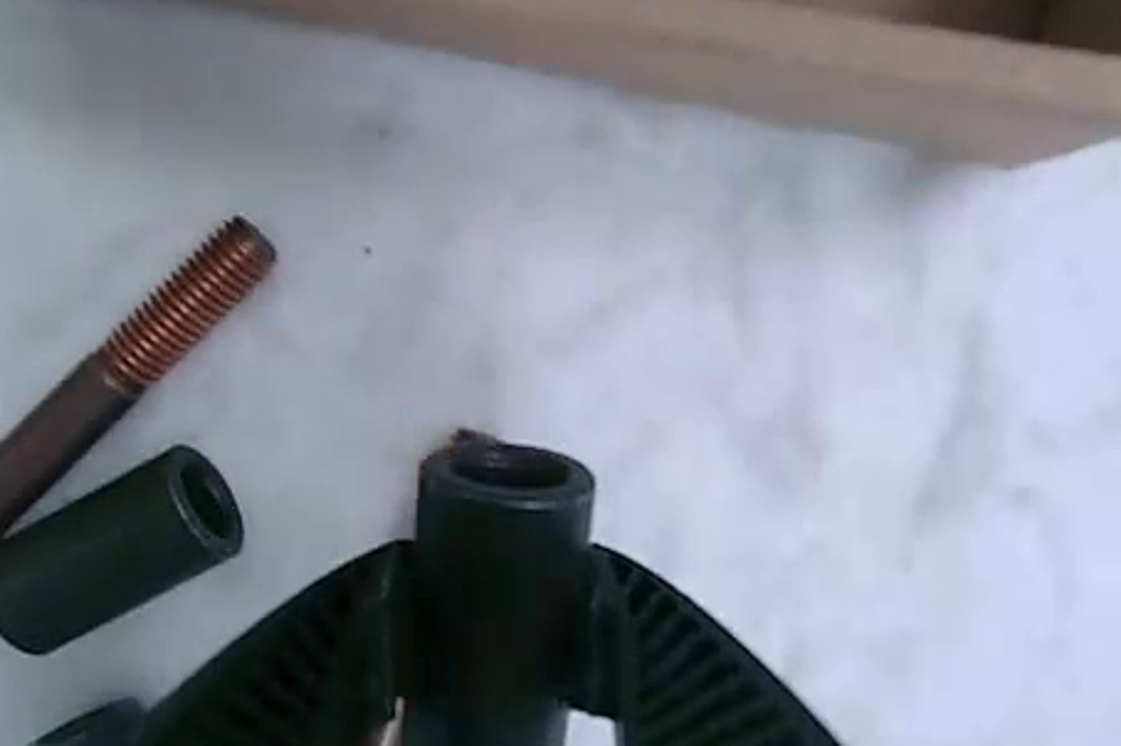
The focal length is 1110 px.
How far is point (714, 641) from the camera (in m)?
0.112
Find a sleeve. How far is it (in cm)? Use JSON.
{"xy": [497, 670], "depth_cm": 12.0}
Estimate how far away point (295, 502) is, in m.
0.167
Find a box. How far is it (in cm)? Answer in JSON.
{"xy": [450, 16], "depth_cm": 12.5}
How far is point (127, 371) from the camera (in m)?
0.160
